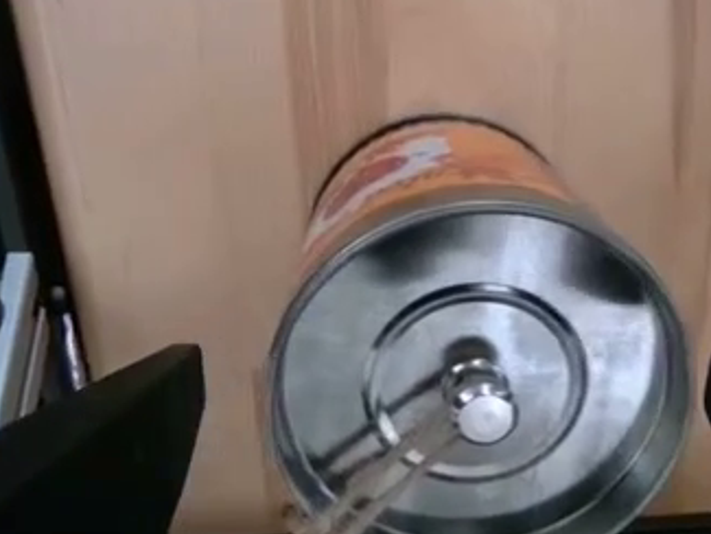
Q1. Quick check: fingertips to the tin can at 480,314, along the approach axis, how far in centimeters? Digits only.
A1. 1.7

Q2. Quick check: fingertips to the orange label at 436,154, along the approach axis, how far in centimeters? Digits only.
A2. 5.4

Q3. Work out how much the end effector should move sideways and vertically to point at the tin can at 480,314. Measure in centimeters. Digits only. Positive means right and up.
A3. +0.4, +0.3

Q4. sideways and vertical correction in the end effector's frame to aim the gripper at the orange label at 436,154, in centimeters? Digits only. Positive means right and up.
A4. -0.2, +2.3

